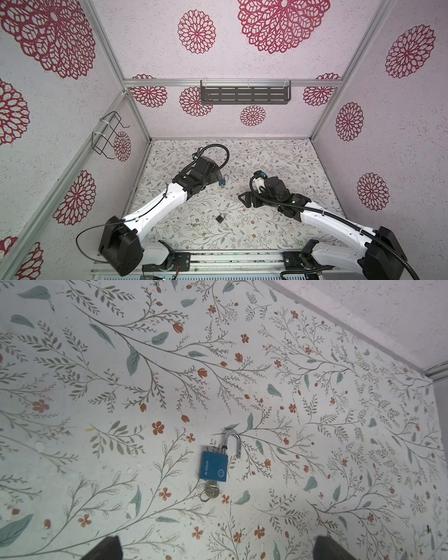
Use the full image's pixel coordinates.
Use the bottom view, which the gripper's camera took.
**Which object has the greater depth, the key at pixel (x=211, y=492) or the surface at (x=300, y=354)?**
The surface at (x=300, y=354), I'd say.

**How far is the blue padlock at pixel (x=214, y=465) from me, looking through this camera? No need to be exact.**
Roughly 28cm.

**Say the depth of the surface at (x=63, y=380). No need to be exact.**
24cm.

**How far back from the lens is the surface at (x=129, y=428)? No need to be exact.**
Depth: 26cm.

